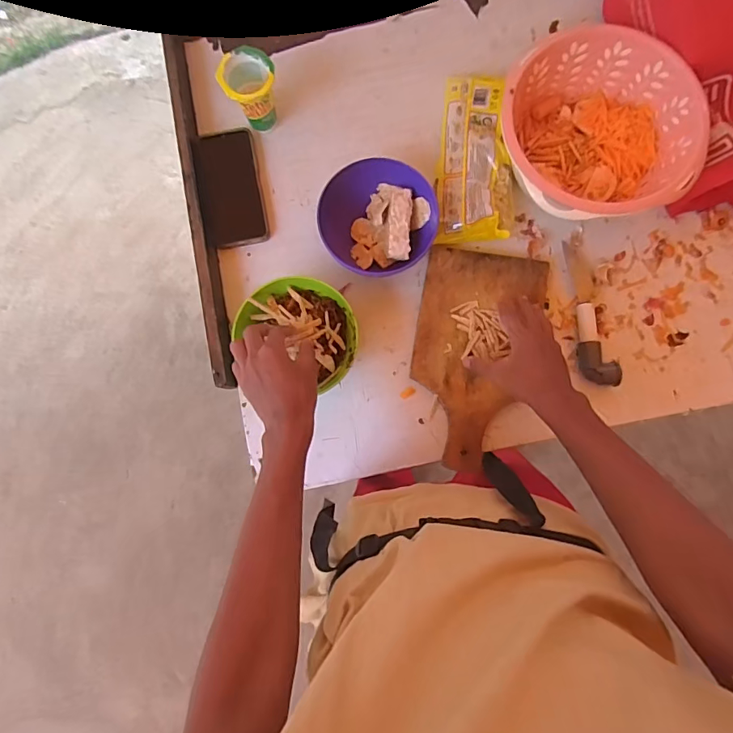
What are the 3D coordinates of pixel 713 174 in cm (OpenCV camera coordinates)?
(46.0, -25.4, 61.5)

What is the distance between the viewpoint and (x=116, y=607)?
134.6cm

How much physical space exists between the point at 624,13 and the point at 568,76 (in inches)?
5.09

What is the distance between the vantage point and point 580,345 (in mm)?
629

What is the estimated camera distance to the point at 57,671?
4.285 feet

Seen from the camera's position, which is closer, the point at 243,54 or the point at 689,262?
the point at 243,54

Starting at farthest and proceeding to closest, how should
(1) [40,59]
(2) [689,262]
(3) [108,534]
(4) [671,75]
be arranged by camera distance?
(1) [40,59] → (3) [108,534] → (2) [689,262] → (4) [671,75]

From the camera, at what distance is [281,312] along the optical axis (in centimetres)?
59.3

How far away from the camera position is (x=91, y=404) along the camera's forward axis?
1432 mm

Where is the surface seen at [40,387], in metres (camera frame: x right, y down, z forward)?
(-1.023, 0.067, 1.455)

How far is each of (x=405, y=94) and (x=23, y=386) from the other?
4.768 ft

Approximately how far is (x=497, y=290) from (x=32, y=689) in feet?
5.427

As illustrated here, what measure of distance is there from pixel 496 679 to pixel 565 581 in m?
0.113

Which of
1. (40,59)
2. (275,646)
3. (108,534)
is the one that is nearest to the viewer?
(275,646)

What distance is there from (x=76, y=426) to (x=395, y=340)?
4.043 feet

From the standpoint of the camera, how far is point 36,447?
56.24 inches

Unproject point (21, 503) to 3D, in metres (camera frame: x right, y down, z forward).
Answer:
(-1.029, 0.409, 1.384)

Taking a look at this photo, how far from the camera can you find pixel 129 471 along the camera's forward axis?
1395mm

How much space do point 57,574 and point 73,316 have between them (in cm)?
77.7

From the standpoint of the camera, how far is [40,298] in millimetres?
1471

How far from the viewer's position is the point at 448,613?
11.62 inches

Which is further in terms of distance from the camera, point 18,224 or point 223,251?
point 18,224

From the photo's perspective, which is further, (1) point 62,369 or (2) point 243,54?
(1) point 62,369
